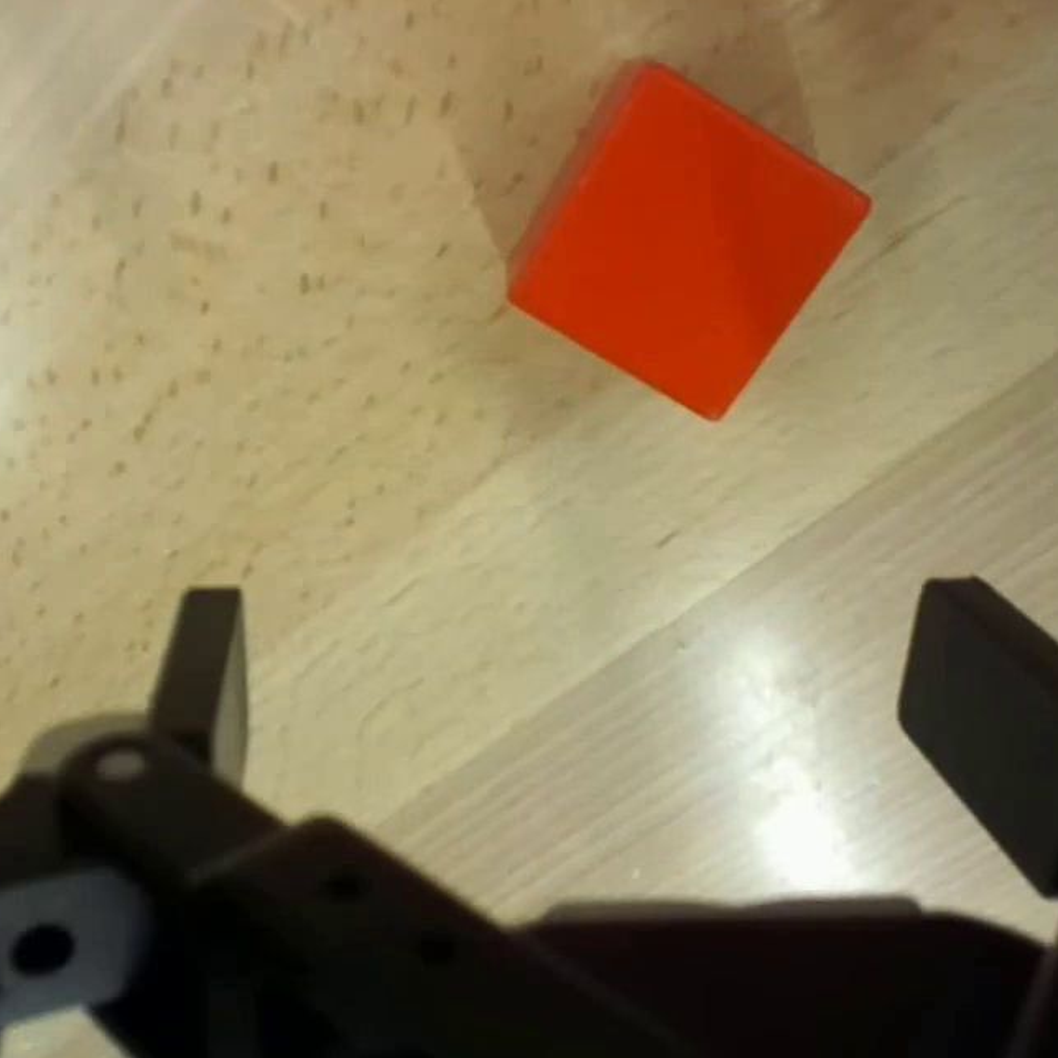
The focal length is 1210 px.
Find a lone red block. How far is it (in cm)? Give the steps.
Pixel: (691, 239)
Edge pixels: (563, 169), (795, 315)
Span in the image = √((795 - 563)² + (315 - 169)²) = 274 px
Physical span ≈ 3.9 cm
Distance = focal length · physical span / span in the image = 1210 · 3.9 / 274 = 17.2 cm
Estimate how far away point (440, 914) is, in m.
0.086
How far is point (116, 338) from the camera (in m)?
0.208
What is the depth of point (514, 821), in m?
0.245
